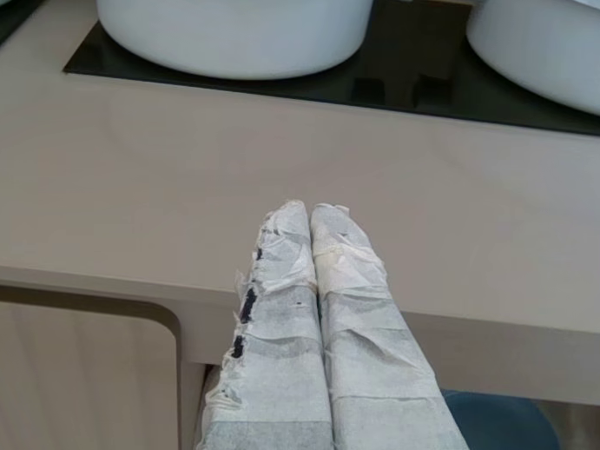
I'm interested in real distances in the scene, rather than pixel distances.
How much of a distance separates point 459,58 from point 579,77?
0.139 meters

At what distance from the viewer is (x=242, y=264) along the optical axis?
0.392m

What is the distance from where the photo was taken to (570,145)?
1.929 ft

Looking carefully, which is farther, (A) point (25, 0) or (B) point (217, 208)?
(A) point (25, 0)

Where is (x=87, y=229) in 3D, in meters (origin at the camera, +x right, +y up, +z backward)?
(-0.152, -0.003, -0.395)

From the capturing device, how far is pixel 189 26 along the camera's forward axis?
0.545 m

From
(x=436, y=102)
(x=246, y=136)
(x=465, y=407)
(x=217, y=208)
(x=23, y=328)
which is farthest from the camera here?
(x=465, y=407)

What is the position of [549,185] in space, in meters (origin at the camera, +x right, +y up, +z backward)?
(0.222, 0.035, -0.527)

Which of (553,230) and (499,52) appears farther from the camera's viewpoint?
(499,52)

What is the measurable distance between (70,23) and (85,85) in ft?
0.476

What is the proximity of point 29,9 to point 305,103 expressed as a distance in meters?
0.350

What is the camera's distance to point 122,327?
1.253 feet

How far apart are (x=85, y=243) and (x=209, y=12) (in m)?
0.264

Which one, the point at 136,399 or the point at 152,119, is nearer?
the point at 136,399

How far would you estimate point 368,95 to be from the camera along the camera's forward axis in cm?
60.5

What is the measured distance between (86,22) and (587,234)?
56.0 centimetres

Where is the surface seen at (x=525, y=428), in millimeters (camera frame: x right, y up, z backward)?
(315, -287, -803)

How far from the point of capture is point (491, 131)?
1.928 feet

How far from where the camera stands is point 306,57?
591 mm

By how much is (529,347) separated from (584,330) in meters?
0.037

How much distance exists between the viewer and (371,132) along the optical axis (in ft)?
1.810

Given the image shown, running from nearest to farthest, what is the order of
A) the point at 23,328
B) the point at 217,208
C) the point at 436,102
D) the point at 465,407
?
1. the point at 23,328
2. the point at 217,208
3. the point at 436,102
4. the point at 465,407

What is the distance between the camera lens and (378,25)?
74.3 cm
